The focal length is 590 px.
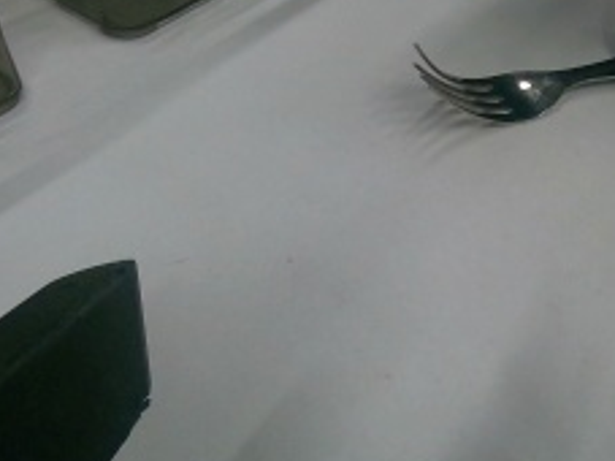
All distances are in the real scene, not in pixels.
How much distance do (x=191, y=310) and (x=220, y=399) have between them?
0.079 feet

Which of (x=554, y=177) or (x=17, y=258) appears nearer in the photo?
(x=17, y=258)

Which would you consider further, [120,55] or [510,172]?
[120,55]

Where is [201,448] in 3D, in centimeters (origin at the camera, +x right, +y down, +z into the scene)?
(-2.1, 4.5, 12.2)

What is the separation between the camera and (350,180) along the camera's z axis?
17.3 centimetres

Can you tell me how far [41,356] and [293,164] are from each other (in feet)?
0.381

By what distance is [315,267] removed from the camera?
153 millimetres

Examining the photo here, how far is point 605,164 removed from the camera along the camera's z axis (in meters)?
0.185

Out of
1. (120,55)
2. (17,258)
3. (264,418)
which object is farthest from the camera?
(120,55)

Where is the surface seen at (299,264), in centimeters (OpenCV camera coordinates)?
(-0.2, 0.9, 15.3)

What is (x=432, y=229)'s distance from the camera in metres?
0.163

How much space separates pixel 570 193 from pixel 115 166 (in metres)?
0.135

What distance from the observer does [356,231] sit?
0.527 ft

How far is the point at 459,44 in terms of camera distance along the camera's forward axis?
222mm

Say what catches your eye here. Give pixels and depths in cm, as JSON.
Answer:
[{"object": "fork", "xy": [518, 88], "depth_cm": 20.1}]

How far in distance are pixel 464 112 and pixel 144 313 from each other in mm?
122

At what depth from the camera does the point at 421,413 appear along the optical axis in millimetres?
129

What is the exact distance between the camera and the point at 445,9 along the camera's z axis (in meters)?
0.237
